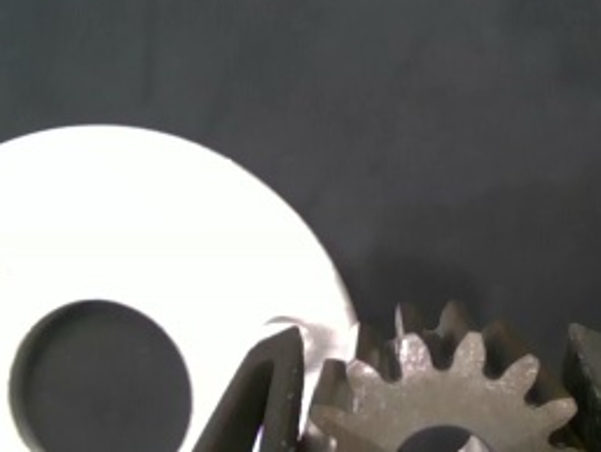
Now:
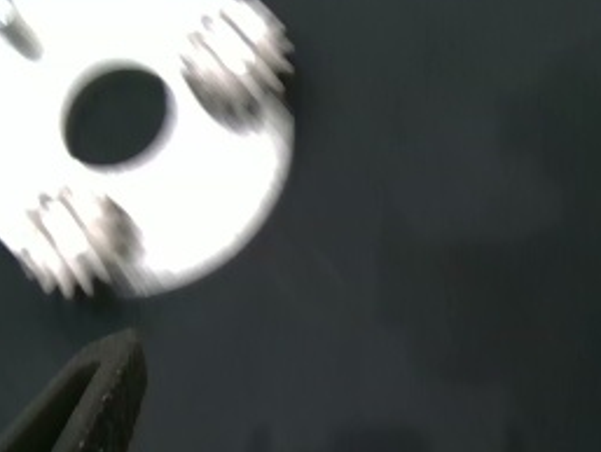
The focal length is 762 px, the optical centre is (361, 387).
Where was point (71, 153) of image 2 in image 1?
[19, 427]
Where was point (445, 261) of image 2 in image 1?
out of view
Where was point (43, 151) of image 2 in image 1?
out of view
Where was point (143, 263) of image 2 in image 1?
out of view
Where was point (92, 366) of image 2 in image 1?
on the gripper
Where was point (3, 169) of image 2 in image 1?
out of view
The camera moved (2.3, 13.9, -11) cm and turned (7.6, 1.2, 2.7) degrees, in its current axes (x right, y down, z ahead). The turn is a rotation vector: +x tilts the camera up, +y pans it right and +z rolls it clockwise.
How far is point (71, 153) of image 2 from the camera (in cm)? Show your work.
Same point in image 1: (19, 427)
Lens distortion: small
With the camera's turn undone = (19, 427) rotated by (-7.6, -1.2, -2.7) degrees = (-2, 548)
Disparity in y = 548 - 153 = 395 px
Pixels from centre = 548 - 387 = 161 px
Depth = (focal length · move down - pixels from centre · move ahead) / disparity = (762 · 13.9 - 161 · (-11)) / 395 = (10591.8 - (-1771)) / 395 = 12362.8 / 395 = 31.3 cm
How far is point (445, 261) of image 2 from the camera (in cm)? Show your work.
Same point in image 1: out of view, so can't triangulate
Depth by eye ≈ 31.1 cm
